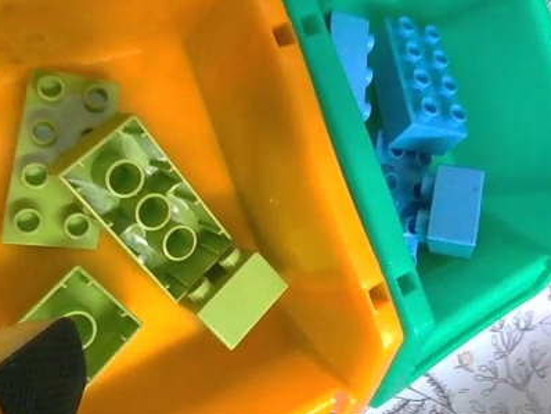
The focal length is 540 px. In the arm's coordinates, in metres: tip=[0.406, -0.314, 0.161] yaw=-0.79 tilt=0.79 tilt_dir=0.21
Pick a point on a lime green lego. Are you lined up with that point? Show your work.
Lime green lego: pixel (107, 324)
Spot straight below the gripper: (175, 294)
Gap right in the picture ≈ -0.023 m
Gap up in the picture ≈ -0.009 m
Picture right, in the arm's axes = (cos(yaw), sin(yaw)) = (cos(-0.79), sin(-0.79)) = (0.704, -0.710)
Picture up, in the arm's axes = (-sin(yaw), cos(yaw)) = (0.710, 0.704)
Move = gap right * picture right + gap up * picture up = -0.023 * (0.704, -0.710) + (-0.009) * (0.710, 0.704) = (-0.023, 0.010) m
New position = tip + move = (0.406, -0.314) + (-0.023, 0.010) = (0.383, -0.304) m
Length of the move = sqrt((-0.023)^2 + 0.010^2) = 0.025 m
Lined up (within 0.02 m)? 0.025 >= 0.02, so no
